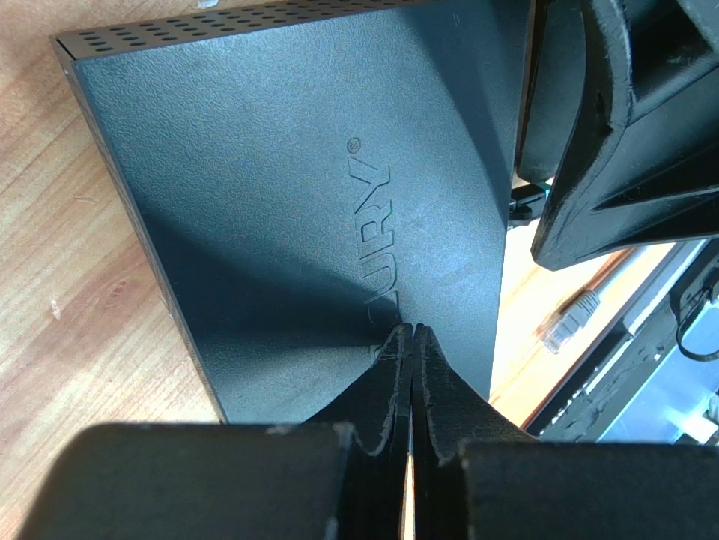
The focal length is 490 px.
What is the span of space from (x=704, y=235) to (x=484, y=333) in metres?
0.080

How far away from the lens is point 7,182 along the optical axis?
0.100 meters

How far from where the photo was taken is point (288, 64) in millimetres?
96

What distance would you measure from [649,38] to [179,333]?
0.420 ft

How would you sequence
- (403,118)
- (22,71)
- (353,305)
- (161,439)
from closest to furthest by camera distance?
(161,439) < (22,71) < (403,118) < (353,305)

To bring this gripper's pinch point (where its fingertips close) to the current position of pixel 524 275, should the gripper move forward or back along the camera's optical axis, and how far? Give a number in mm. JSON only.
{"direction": "forward", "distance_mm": 74}

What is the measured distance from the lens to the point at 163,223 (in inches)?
3.86

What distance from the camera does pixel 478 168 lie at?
0.136m

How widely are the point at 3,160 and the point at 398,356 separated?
0.286ft

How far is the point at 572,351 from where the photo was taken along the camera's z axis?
300 millimetres

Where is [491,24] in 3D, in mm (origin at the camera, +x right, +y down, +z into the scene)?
(33, -60, 117)

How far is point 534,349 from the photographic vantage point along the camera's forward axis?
26.7 centimetres

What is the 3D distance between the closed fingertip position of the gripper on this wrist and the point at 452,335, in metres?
0.026

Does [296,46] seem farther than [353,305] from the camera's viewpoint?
No

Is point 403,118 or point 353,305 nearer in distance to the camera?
point 403,118

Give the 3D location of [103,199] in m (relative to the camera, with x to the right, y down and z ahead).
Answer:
(-0.054, -0.015, 0.110)

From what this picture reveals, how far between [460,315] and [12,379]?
12.2 centimetres

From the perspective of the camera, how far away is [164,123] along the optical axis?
0.089 meters

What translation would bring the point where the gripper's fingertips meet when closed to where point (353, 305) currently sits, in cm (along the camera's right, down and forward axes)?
(-1.7, -1.1, -1.3)

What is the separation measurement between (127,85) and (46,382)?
0.256 ft

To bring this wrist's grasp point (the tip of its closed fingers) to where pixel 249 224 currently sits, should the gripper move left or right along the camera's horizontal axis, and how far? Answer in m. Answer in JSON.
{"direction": "left", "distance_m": 0.039}

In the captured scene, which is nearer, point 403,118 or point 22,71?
point 22,71

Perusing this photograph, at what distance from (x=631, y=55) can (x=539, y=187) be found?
9.3cm

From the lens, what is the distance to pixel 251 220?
107 mm

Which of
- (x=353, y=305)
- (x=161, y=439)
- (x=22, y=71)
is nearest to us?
(x=161, y=439)

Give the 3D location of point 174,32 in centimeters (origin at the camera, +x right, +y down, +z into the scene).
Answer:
(-3.3, -4.3, 9.1)

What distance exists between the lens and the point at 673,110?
0.097 metres
